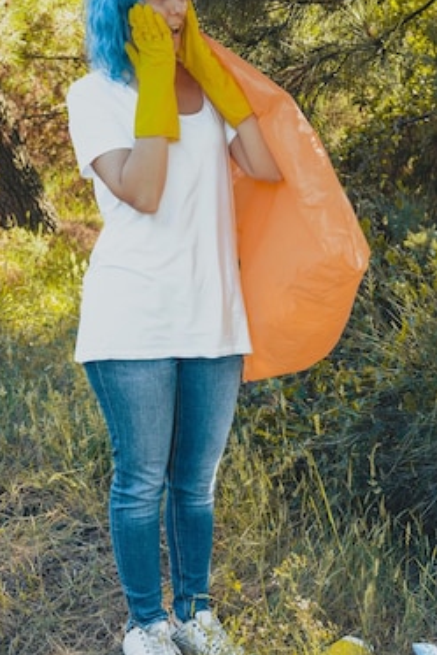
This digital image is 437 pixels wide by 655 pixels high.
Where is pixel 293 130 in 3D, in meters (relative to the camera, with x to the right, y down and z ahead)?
(0.17, -0.44, 2.64)

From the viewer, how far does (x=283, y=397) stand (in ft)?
12.3

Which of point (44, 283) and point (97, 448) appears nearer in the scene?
point (97, 448)

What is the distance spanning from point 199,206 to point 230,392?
0.42m

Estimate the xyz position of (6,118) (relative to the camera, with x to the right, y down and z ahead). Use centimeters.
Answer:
(-158, -155, 877)

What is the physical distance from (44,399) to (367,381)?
4.33 ft

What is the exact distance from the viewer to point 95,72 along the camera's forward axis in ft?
8.10

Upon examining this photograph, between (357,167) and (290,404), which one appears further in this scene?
(357,167)

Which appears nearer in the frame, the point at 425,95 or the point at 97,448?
the point at 97,448

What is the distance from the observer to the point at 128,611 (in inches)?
115

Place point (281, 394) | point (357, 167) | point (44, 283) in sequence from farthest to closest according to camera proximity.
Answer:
1. point (44, 283)
2. point (357, 167)
3. point (281, 394)

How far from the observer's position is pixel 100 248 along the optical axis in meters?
2.52

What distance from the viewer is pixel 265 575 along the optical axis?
313 centimetres

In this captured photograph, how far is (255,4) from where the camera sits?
3.73 m

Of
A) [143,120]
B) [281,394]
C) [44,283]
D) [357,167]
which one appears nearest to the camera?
[143,120]

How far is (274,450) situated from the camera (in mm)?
3641

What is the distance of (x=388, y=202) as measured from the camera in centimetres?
543

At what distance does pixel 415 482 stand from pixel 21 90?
641 cm

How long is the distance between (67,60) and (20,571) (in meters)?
6.21

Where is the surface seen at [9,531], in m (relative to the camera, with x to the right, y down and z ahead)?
(-0.61, 0.60, 3.50)

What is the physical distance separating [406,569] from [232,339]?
2.94 feet

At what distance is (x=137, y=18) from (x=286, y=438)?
5.68 feet

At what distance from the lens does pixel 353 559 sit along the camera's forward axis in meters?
3.08
